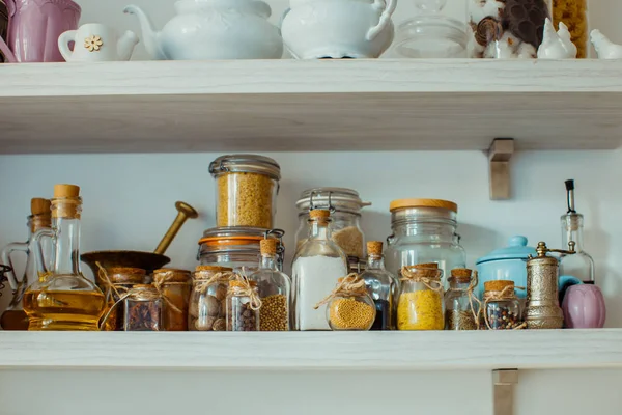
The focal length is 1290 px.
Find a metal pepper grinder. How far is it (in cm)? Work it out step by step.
Pixel: (544, 288)
Opposite edges: (541, 328), (545, 244)
Size in the image = √((545 − 541)² + (328 − 244)²) = 84 px
Real size ≈ 11.5 cm
Distance = focal length × real size ÷ size in the image = 1290 × 11.5 ÷ 84 = 176.6 cm
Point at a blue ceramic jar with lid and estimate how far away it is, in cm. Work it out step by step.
Pixel: (511, 266)
Opposite edges: (476, 264), (580, 280)
Size in the image = √((580 − 476)² + (280 − 264)²) = 105 px
Real size ≈ 15.1 cm
Distance = focal length × real size ÷ size in the image = 1290 × 15.1 ÷ 105 = 185.5 cm
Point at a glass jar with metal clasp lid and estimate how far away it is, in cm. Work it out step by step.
Pixel: (237, 247)
Opposite edges: (199, 249), (283, 245)
Size in the image = √((283 − 199)² + (249 − 245)²) = 84 px
Real size ≈ 12.1 cm
Distance = focal length × real size ÷ size in the image = 1290 × 12.1 ÷ 84 = 185.8 cm
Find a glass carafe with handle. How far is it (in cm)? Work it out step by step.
Pixel: (65, 274)
Opposite edges: (62, 329), (65, 185)
Size in the image = √((65 − 62)² + (329 − 185)²) = 144 px
Real size ≈ 19.9 cm
Distance = focal length × real size ÷ size in the image = 1290 × 19.9 ÷ 144 = 178.3 cm
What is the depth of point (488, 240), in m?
2.00
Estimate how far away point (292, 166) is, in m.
2.04
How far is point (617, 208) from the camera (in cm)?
200.8
